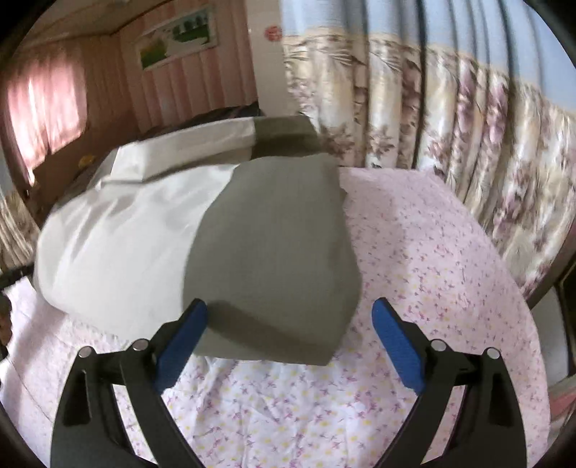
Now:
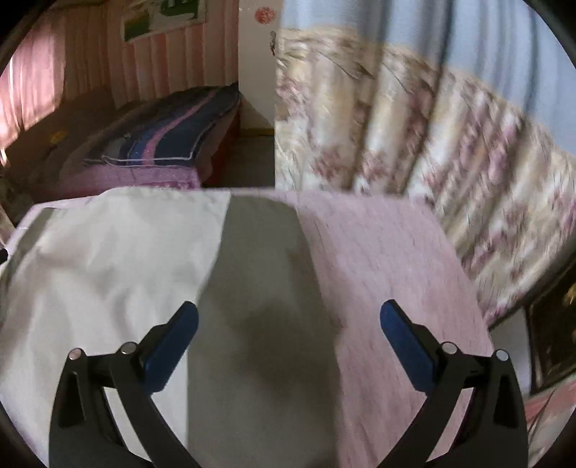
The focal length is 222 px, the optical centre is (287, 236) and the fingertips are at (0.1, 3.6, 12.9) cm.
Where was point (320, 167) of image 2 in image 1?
[332, 146]
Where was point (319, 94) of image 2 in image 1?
[321, 84]
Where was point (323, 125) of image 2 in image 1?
[328, 108]
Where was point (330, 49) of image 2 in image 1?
[322, 45]
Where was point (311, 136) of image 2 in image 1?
[321, 122]
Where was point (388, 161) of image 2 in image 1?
[390, 133]
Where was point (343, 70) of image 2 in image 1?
[335, 59]
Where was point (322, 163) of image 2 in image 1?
[332, 142]
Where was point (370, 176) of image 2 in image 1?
[378, 150]
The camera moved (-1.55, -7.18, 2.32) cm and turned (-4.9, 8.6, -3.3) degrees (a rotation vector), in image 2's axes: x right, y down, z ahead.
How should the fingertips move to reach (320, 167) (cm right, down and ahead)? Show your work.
In image 1: (332, 146)
Lens distortion: too large to triangulate
Estimated depth ≈ 30.6 cm
Right of the camera ≈ 4.6 cm
Down from the camera ≈ -9.8 cm
Offset = (right, down, depth) - fingertips = (4.6, -9.8, 30.6) - (0.1, 3.6, 12.9) = (4.5, -13.4, 17.7) cm
Between the fingers? no
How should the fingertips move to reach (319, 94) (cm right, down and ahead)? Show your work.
In image 1: (321, 84)
Lens distortion: too large to triangulate
Estimated depth ≈ 23.8 cm
Right of the camera ≈ 4.0 cm
Down from the camera ≈ -17.9 cm
Offset = (right, down, depth) - fingertips = (4.0, -17.9, 23.8) - (0.1, 3.6, 12.9) = (3.9, -21.5, 10.9) cm
Between the fingers? no
